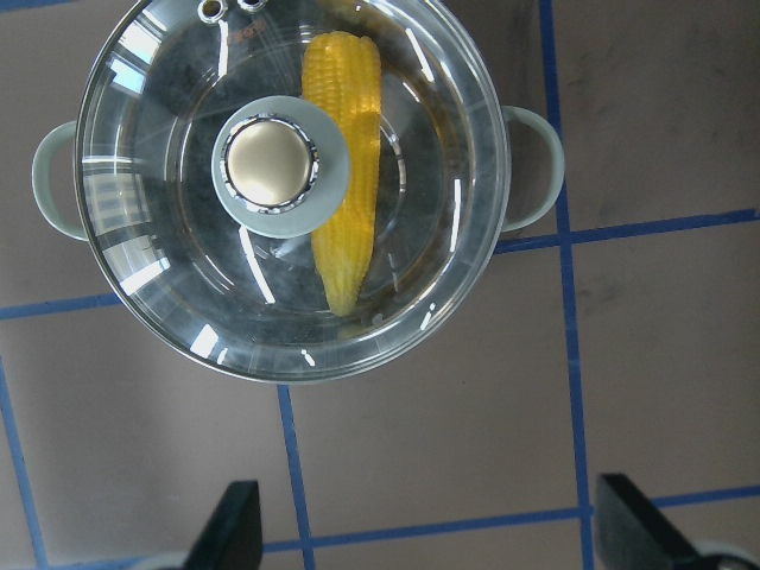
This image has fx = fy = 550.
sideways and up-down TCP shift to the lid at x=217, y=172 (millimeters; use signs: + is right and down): (-92, -103)
